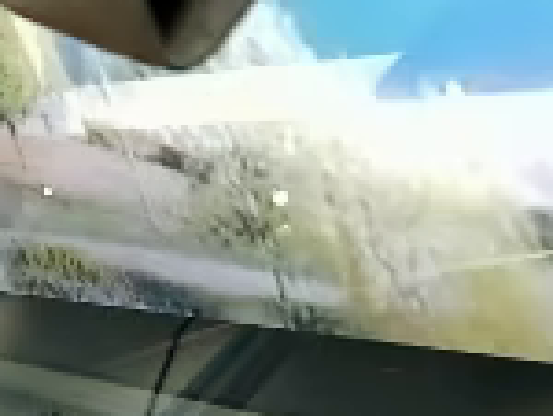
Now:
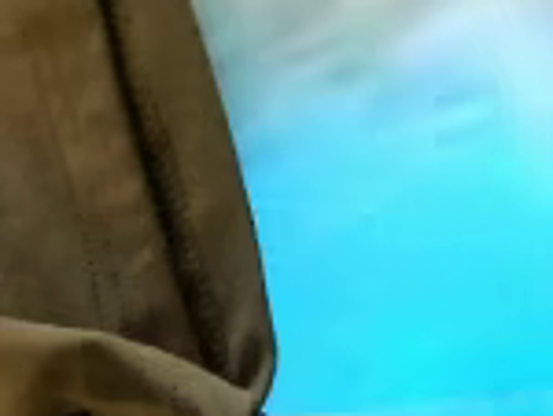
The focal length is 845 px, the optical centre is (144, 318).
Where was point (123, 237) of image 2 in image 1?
out of view
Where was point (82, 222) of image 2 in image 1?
out of view
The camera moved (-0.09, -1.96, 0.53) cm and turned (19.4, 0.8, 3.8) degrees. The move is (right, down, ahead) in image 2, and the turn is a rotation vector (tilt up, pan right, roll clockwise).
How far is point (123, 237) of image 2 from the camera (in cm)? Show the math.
Match in image 1: out of view, so can't triangulate
Estimated depth ≈ 15.2 cm
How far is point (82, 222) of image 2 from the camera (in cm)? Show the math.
Match in image 1: out of view, so can't triangulate
Estimated depth ≈ 15.5 cm
